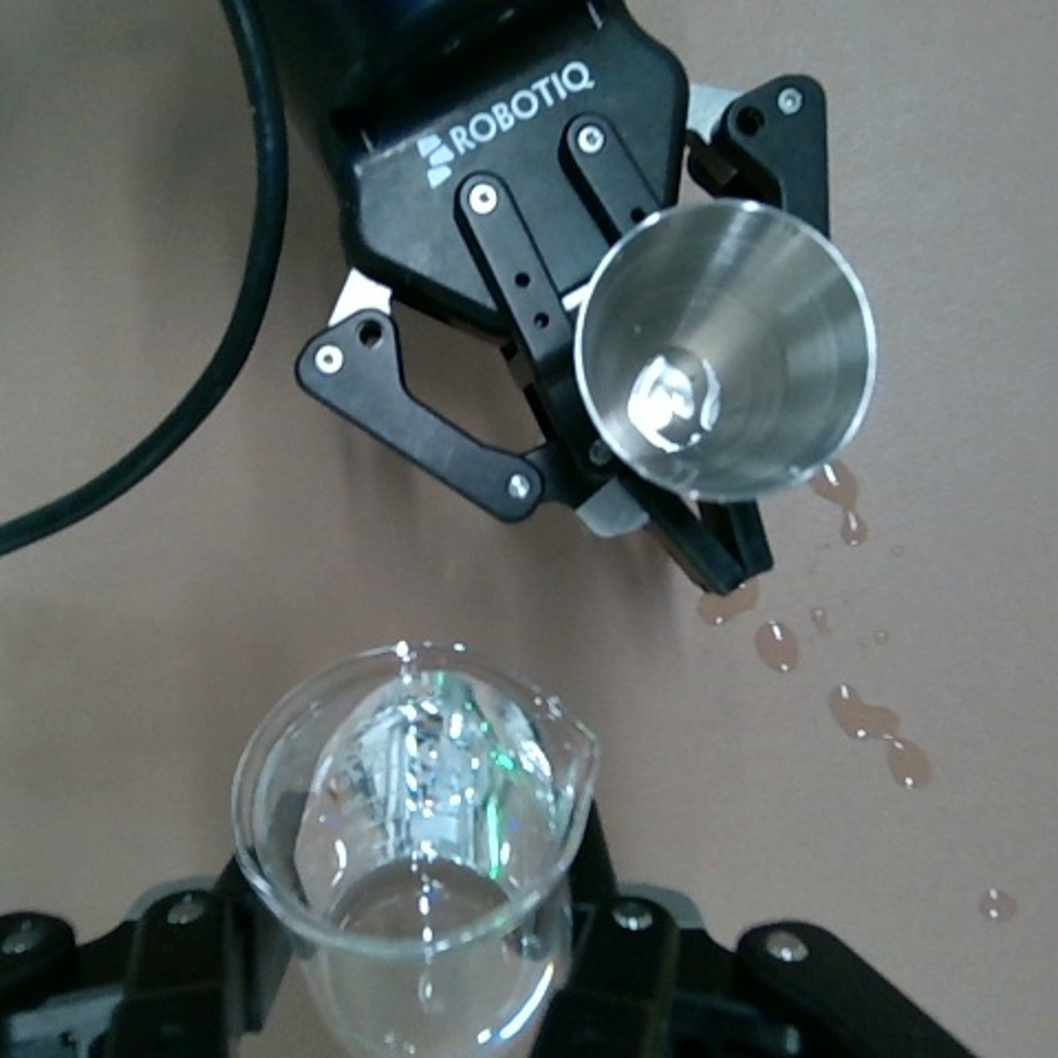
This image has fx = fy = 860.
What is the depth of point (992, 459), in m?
0.259
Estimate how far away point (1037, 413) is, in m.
0.256
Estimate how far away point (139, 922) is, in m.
0.115
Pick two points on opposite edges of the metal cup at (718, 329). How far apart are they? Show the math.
Actual size ≈ 5.0 cm
Edges: (678, 209), (772, 491)
Size in pixels = √((772 - 678)² + (491 - 209)²) = 297 px
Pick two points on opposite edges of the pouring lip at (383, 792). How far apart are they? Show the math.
Actual size ≈ 6.2 cm
Edges: (238, 761), (582, 835)
Size in pixels = √((582 - 238)² + (835 - 761)²) = 352 px
